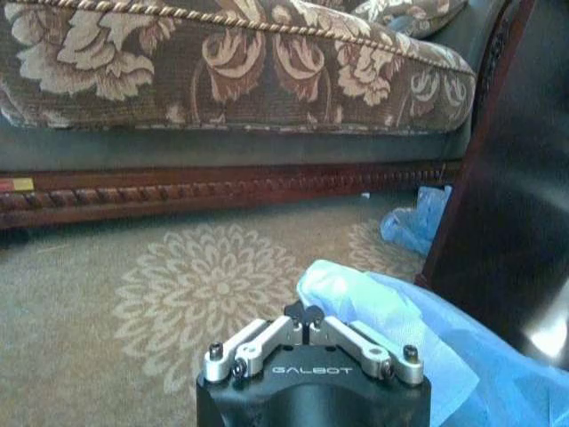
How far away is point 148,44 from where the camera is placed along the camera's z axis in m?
0.51

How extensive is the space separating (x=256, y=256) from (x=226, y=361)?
0.64 m

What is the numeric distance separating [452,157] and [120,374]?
1272 mm

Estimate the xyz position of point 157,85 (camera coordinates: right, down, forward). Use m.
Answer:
(-0.241, -0.181, 0.530)

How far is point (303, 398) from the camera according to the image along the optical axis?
0.11m

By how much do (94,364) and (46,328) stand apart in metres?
0.12

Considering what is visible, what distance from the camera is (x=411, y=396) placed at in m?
0.12

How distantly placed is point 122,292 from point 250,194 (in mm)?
343

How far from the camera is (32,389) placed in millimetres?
445

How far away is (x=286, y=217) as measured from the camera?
92.9cm

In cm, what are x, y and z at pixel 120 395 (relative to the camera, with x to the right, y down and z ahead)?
(-27.0, 21.5, 46.0)

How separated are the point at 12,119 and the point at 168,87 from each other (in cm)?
24.6

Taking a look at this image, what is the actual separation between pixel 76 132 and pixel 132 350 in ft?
1.09

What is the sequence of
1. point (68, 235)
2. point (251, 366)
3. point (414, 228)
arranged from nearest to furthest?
point (251, 366) < point (68, 235) < point (414, 228)

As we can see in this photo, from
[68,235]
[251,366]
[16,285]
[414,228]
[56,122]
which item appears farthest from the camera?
[414,228]

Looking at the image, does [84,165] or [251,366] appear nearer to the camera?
[251,366]

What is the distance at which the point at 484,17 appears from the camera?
1019 millimetres

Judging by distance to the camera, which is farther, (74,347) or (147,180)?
(147,180)

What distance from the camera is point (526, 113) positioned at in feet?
1.85

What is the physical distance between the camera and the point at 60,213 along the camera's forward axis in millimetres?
585

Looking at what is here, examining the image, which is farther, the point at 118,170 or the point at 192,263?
the point at 192,263

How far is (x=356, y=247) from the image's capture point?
898 millimetres

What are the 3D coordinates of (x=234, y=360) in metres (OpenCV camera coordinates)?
(-0.024, 0.048, 0.127)
